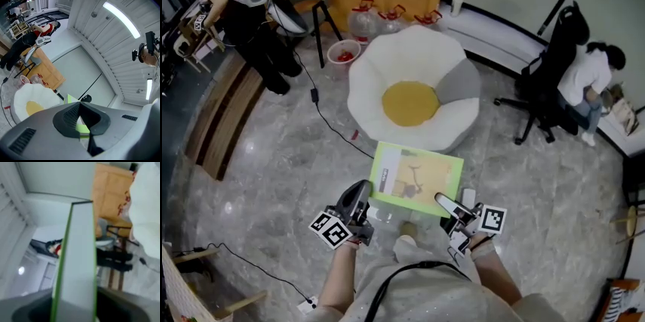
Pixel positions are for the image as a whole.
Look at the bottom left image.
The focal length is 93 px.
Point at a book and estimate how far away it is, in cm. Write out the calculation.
Position in the image: (75, 273)
Opposite edges: (56, 280), (96, 280)
Span in pixels = 96 - 56 = 40 px
Real span: about 3.7 cm
Depth = focal length * real span / span in pixels = 93 * 3.7 / 40 = 8.6 cm
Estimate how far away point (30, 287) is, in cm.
634.8
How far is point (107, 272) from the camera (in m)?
2.23
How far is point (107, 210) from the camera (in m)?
1.65
